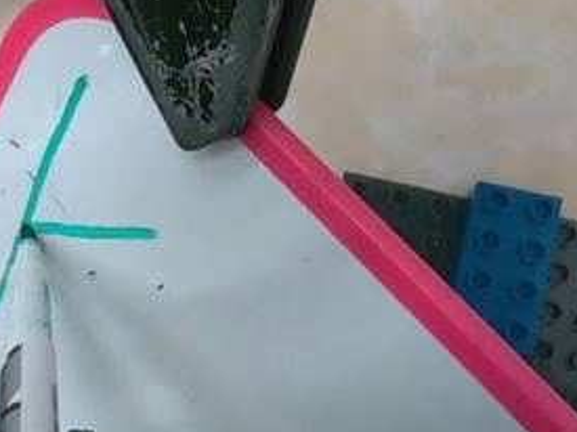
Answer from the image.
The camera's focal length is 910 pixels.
* **deeper object, the point at (240, 61) vs the point at (78, 315):** The point at (78, 315)
* **larger camera distance the point at (51, 181) or the point at (489, 147):** The point at (489, 147)
* **camera depth of the point at (366, 185):** 39 centimeters
* **distance camera to the point at (84, 196):** 17 centimeters
